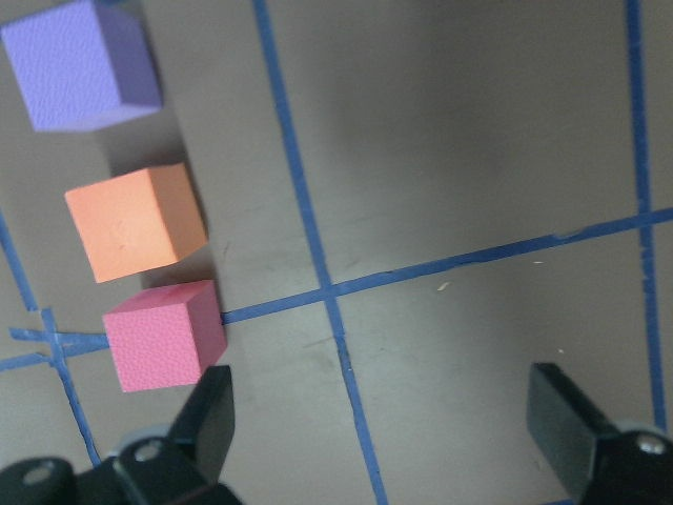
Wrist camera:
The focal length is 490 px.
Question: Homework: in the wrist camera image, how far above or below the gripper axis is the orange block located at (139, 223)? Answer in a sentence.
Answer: In the eye-in-hand camera, the up/down gap between the gripper's aim and the orange block located at (139, 223) is 0.9 inches up.

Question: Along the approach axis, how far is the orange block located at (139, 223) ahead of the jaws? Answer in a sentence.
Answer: The orange block located at (139, 223) lies ahead of the gripper tips, along the gripper axis, by 6.3 inches.

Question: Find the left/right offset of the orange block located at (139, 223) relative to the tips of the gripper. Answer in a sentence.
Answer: The lateral move that lines the hand up with the orange block located at (139, 223) is 5.8 inches left.

